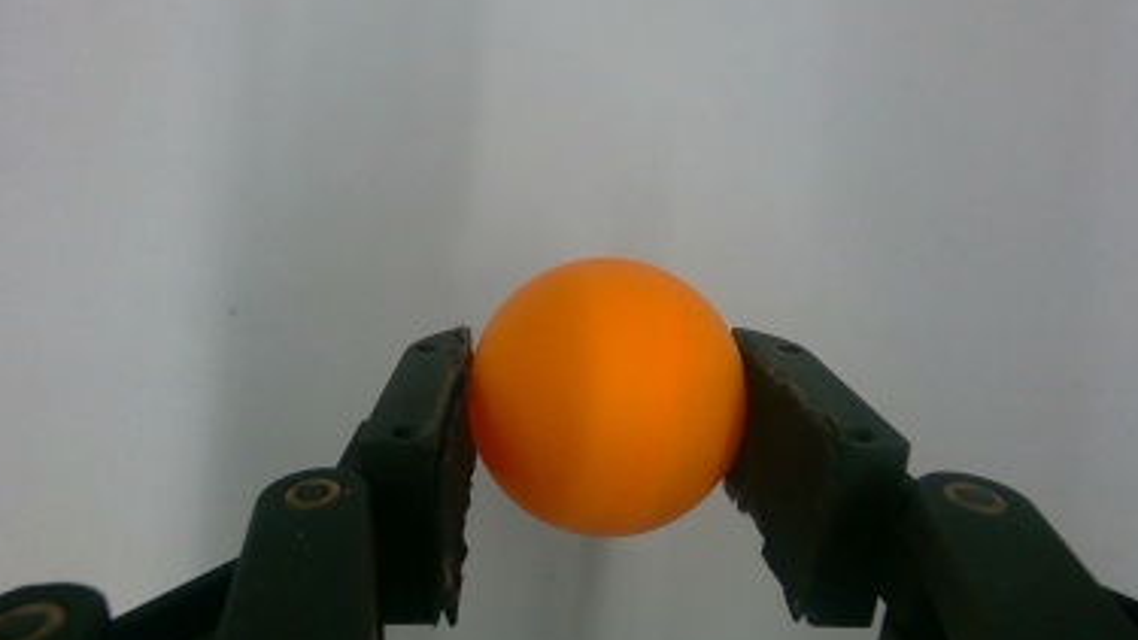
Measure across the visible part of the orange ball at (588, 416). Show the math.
Physical span ≈ 3.4 cm
Edge pixels: (510, 495), (703, 302)
Span in the image = √((703 − 510)² + (495 − 302)²) = 273 px
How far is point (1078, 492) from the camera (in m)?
0.151
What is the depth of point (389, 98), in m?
0.170
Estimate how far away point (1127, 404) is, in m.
0.150
